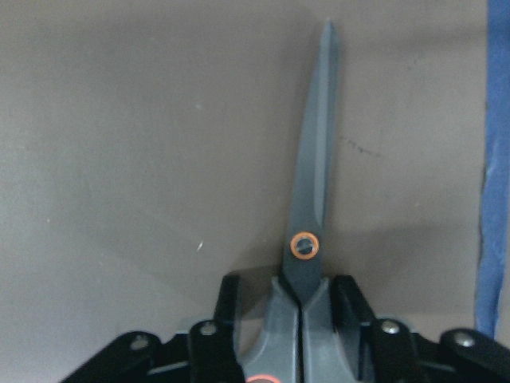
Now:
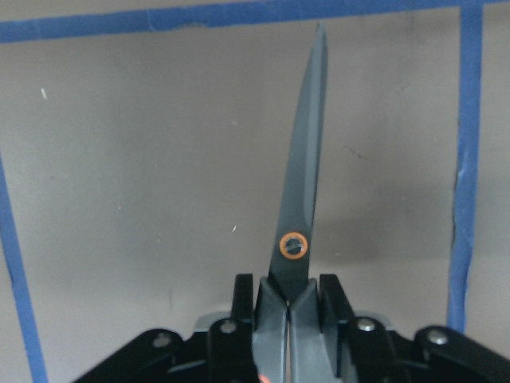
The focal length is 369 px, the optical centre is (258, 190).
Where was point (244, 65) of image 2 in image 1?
[211, 31]
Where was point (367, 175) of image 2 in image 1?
[372, 174]
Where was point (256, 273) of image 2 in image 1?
hidden
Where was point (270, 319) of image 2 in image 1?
moved
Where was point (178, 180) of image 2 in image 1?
[126, 183]
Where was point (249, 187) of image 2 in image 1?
[219, 191]
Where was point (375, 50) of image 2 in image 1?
[381, 13]
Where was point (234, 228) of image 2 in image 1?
[201, 246]
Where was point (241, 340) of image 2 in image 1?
on the gripper
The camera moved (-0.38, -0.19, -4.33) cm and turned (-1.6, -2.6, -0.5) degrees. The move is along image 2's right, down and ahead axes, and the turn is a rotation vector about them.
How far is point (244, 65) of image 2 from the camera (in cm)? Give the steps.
Same point in image 1: (211, 31)
Lens distortion: small
Without the rotation = (211, 31) rotated by (1.6, 2.6, 0.5) degrees = (229, 19)
Shift in y = 19 - 65 = -46 px
Pixels from centre = 19 - 190 = -171 px
Depth = (focal length × move down - pixels from centre × move ahead) / shift = (369 × (-0.19) - (-171) × (-4.33)) / (-46) = (-70.11 - 740.43) / (-46) = -810.54 / (-46) = 17.6 cm
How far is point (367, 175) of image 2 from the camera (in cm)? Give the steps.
Same point in image 1: (372, 174)
Lens distortion: small
Without the rotation = (372, 174) rotated by (1.6, 2.6, 0.5) degrees = (391, 164)
Shift in x = 391 - 367 = 24 px
Pixels from centre = 391 - 258 = 133 px
Depth = (focal length × move right - pixels from centre × move ahead) / shift = (369 × (-0.38) - 133 × (-4.33)) / 24 = (-140.22 - (-575.89)) / 24 = 435.67 / 24 = 18.2 cm
